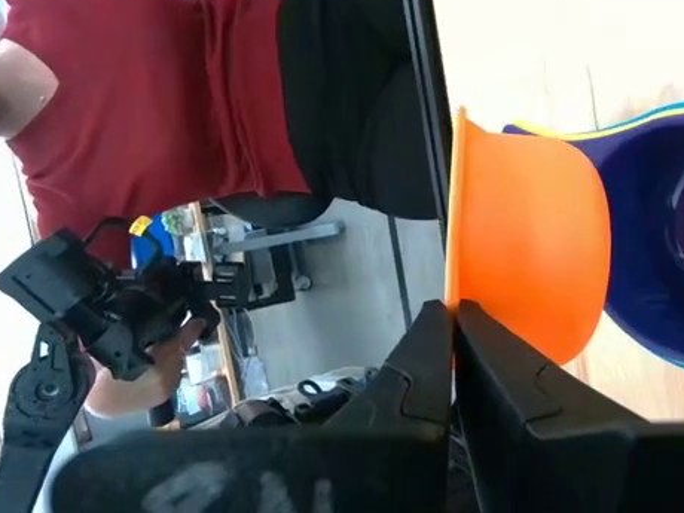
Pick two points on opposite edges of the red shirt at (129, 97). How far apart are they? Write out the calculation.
Physical size ≈ 26.8 cm
Opposite edges: (46, 107), (280, 80)
Size in pixels = √((280 − 46)² + (107 − 80)²) = 236 px
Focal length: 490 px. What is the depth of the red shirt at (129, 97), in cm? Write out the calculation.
Depth = focal length × physical size / size in pixels = 490 × 26.8 / 236 = 55.6 cm
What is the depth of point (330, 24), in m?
0.60
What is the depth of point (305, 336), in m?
3.19
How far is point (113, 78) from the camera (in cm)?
56.5
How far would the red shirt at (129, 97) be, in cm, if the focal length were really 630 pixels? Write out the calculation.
Depth = focal length × physical size / size in pixels = 630 × 26.8 / 236 = 71.5 cm
